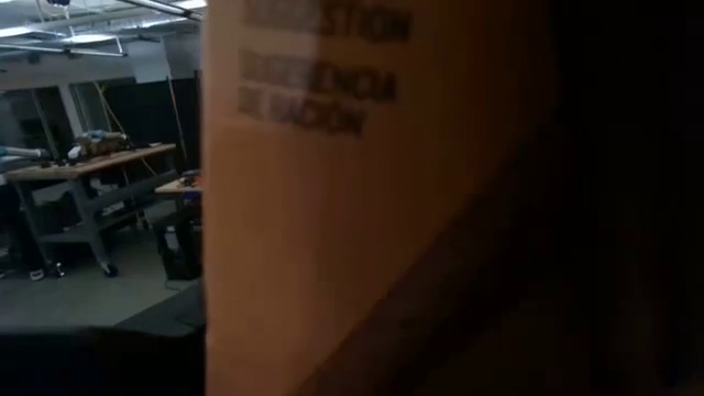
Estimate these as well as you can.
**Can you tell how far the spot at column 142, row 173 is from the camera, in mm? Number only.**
3870

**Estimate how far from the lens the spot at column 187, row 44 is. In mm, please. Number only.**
4497

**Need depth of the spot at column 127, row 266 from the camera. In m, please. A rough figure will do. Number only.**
3.43

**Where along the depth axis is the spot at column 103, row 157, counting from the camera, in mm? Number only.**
3616

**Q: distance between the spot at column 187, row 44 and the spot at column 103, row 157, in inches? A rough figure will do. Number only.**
72

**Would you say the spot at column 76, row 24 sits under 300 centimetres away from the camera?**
No.

